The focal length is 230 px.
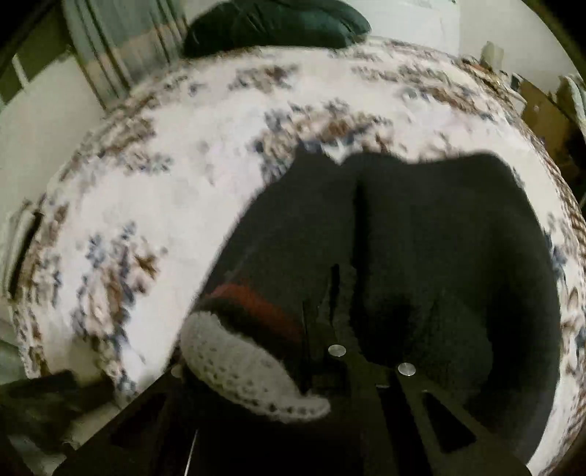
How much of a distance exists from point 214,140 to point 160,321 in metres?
0.299

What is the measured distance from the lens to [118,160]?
0.383m

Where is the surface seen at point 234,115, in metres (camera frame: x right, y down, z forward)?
(-0.120, -0.263, 0.379)

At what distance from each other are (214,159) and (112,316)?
27.4 cm

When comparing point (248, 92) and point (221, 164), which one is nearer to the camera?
point (221, 164)

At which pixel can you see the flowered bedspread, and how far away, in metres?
(154, 204), 0.293 metres

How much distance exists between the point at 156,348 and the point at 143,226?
17.5 cm

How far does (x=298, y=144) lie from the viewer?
31.3 cm

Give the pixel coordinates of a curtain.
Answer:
[109, 44]

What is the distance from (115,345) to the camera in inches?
7.81

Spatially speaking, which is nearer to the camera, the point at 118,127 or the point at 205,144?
the point at 205,144

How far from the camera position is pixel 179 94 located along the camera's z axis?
50.6 cm

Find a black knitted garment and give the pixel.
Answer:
(432, 249)

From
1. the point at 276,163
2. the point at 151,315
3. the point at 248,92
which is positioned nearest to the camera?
the point at 151,315

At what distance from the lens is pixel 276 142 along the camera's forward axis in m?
0.320

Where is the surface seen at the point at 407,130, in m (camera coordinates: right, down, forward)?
(0.187, -0.200, 0.310)

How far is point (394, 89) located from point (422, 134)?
17.5 cm

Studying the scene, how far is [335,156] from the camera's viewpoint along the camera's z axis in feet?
0.963

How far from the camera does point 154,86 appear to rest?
25.28 inches

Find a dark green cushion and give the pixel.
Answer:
[275, 22]

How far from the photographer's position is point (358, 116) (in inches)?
13.37
